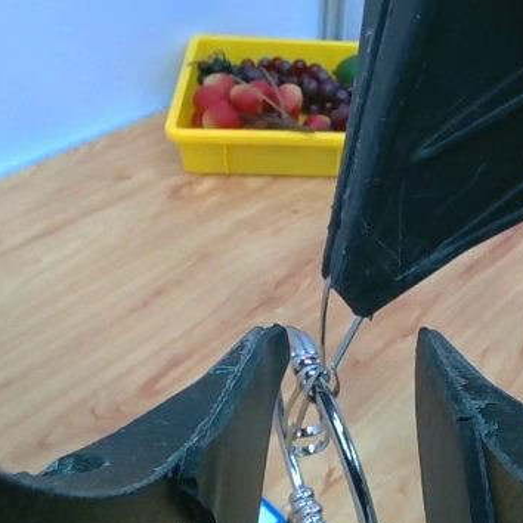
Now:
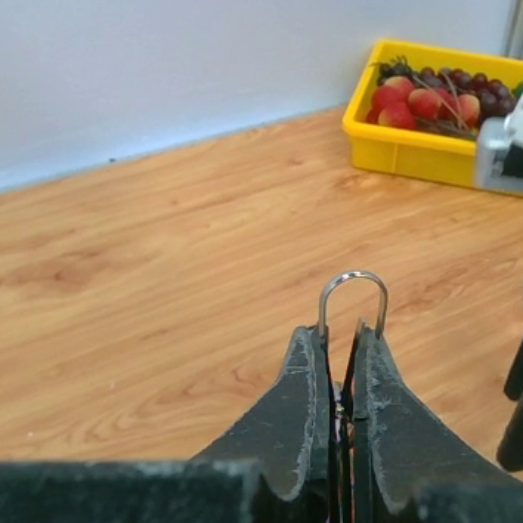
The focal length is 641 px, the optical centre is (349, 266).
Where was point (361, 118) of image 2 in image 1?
[184, 123]
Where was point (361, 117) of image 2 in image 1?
[184, 122]
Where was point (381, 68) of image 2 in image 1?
[200, 66]
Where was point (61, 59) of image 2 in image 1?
out of view
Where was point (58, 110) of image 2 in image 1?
out of view
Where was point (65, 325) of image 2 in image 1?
out of view
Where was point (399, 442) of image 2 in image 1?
on the gripper
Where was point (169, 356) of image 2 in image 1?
[17, 410]
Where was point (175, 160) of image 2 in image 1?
out of view
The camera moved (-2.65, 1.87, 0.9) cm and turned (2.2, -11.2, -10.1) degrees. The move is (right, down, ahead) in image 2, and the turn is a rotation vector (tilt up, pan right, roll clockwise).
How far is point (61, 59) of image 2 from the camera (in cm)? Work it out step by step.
Same point in image 1: out of view, so can't triangulate
Estimated depth: about 64.3 cm
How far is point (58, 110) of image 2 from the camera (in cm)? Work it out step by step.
Same point in image 1: out of view, so can't triangulate
Estimated depth: about 67.0 cm
